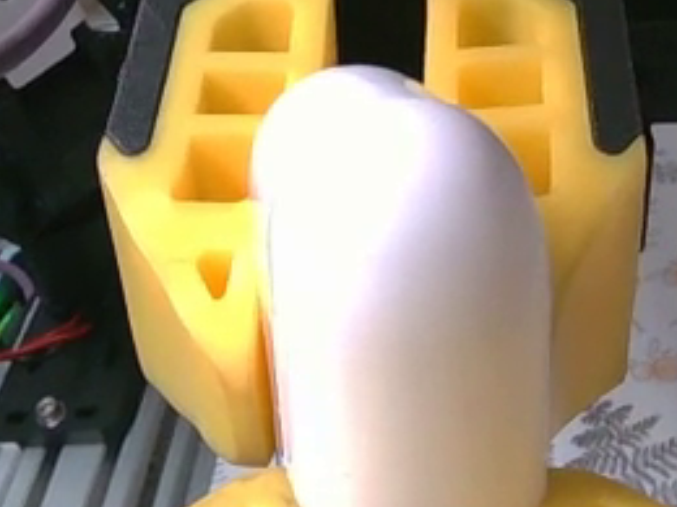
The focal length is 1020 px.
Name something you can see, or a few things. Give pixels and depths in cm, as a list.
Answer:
- white case (404, 409): 7.7 cm

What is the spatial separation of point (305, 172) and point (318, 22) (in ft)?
0.182

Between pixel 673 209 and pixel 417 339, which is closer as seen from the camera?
pixel 417 339

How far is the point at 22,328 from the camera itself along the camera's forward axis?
547mm

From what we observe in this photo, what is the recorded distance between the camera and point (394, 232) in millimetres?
76

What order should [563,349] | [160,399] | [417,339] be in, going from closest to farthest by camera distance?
[417,339] < [563,349] < [160,399]

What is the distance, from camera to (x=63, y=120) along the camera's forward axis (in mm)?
448

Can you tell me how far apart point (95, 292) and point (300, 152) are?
1.473ft

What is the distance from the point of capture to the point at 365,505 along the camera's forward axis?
80 mm

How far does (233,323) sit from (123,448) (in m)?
0.390

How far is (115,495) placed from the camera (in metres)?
0.458

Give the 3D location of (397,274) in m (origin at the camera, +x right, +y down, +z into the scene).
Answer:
(0.004, 0.001, 0.075)

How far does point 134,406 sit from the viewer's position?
0.492 meters

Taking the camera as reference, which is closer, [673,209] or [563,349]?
[563,349]

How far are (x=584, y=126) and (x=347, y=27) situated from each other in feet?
0.193

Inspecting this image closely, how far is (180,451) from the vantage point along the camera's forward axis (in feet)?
1.551

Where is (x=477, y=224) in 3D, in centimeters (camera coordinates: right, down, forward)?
(1.1, -0.2, 7.7)

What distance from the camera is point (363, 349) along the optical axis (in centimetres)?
7.6
